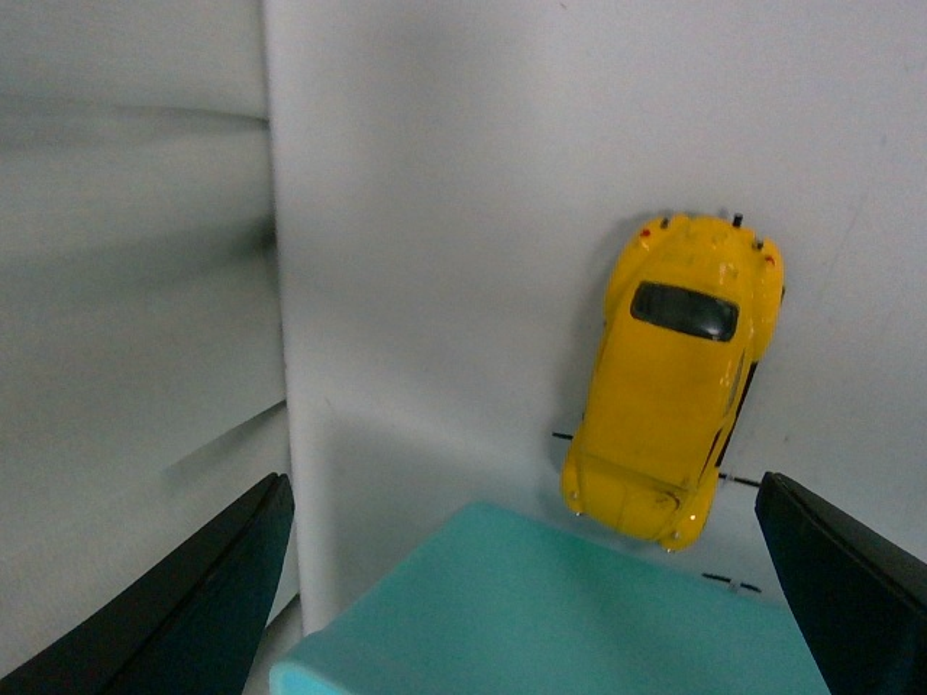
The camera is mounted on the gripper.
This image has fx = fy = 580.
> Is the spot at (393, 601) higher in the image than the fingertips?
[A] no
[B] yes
A
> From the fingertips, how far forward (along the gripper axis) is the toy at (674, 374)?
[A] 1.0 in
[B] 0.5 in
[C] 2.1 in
C
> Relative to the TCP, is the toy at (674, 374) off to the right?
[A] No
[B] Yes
B
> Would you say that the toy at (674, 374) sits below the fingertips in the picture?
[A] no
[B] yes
A
